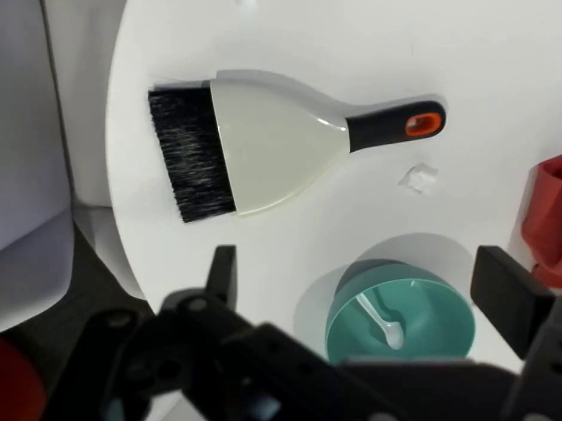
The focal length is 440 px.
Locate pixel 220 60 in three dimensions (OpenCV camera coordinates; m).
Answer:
(-0.058, -0.142, 0.414)

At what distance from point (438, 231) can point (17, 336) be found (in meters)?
1.277

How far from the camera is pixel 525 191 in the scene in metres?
0.508

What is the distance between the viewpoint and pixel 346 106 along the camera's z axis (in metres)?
0.445

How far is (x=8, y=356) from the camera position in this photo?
122.8 cm

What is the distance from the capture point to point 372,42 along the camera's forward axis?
16.55 inches

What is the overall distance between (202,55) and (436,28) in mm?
223

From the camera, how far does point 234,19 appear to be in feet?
1.315

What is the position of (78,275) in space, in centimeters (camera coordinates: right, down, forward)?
(-56.5, 18.2, 121.2)

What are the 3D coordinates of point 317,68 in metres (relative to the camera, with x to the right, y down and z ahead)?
(0.035, -0.137, 0.427)

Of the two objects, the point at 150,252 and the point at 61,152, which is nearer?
the point at 150,252

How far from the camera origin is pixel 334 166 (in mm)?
471

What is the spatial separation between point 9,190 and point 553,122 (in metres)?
0.689

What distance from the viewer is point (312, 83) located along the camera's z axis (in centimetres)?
43.3

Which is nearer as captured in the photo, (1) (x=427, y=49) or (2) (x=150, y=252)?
(1) (x=427, y=49)

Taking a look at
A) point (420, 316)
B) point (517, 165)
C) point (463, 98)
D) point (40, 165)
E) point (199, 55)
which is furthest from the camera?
point (40, 165)

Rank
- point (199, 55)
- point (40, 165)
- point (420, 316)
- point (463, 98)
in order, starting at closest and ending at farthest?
point (199, 55), point (463, 98), point (420, 316), point (40, 165)

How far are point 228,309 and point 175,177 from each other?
1.124 feet

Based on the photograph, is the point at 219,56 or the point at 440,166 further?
the point at 440,166

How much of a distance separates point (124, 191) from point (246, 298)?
7.68 inches

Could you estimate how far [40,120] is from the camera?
2.126 feet

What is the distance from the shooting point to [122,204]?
46.9 cm

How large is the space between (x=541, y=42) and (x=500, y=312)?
40.0cm
